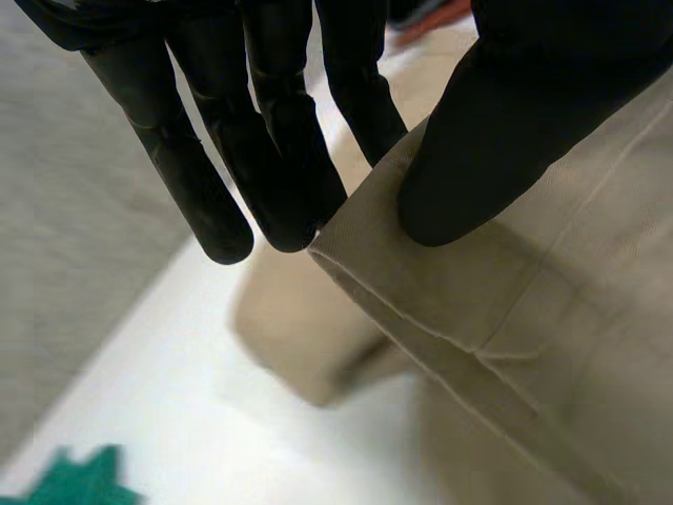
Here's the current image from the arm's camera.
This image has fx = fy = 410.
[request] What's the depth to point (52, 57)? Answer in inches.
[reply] Approximately 24.2 inches
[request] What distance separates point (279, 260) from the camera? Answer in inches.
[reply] Approximately 18.1 inches
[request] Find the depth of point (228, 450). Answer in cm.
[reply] Approximately 31.1 centimeters
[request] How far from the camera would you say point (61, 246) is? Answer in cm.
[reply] Approximately 63.2 centimeters
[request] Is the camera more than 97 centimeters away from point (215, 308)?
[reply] Nope
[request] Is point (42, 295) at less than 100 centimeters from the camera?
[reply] Yep
